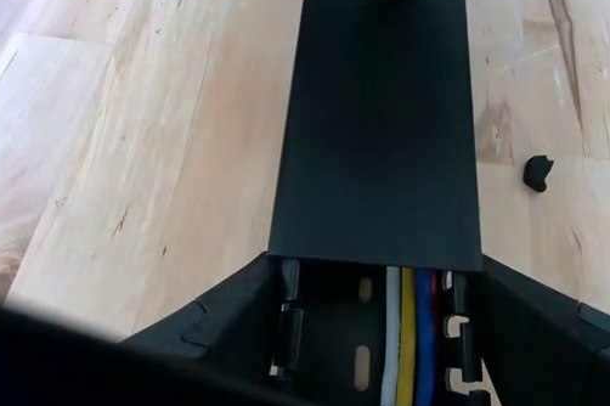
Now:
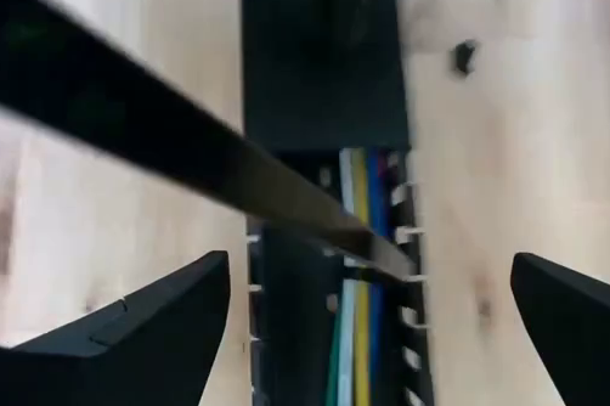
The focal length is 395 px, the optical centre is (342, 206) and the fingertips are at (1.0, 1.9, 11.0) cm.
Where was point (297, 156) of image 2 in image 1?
[334, 263]
